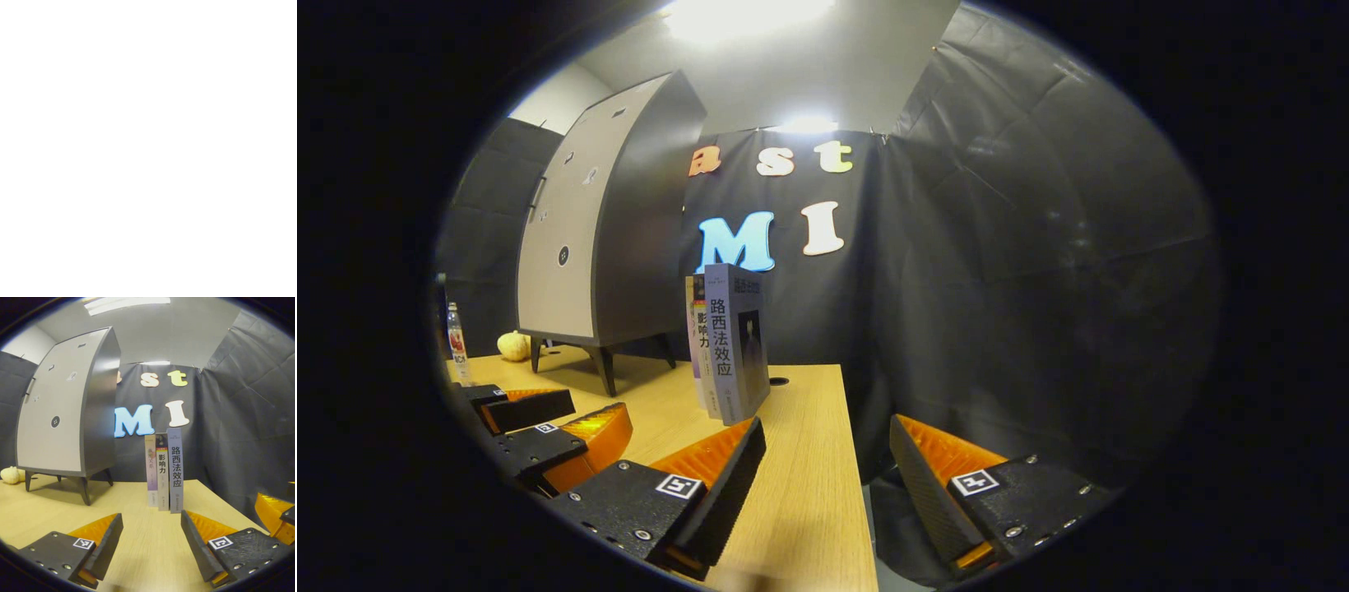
Q1. Which one is closer up, point (x=169, y=385) or the grey cabinet at pixel (x=59, y=411)? Answer in JSON.
A1. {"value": "grey cabinet at pixel (x=59, y=411)"}

Q2. Which is closer to the camera if you compare point (x=106, y=432) and point (x=175, y=404)? Answer in JSON.
A2. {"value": "point (x=106, y=432)"}

Q3. Given 60 inches, is point (x=226, y=425) nearer the camera than that? Answer in JSON.
A3. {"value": true}

